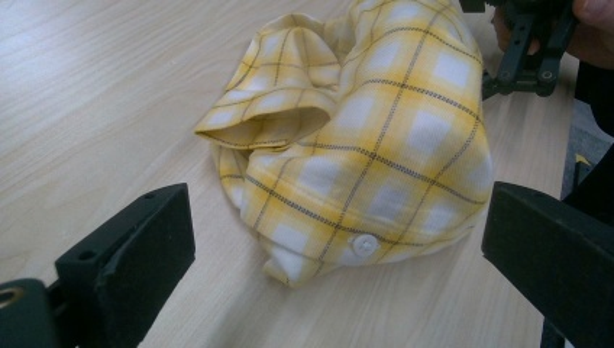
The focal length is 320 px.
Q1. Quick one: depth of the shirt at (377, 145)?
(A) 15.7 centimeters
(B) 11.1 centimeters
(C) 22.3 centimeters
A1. B

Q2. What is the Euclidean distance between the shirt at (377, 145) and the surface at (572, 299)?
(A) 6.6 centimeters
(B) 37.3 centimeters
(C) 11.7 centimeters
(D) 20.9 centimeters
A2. A

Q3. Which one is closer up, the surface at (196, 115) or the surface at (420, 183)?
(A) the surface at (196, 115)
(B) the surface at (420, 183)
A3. B

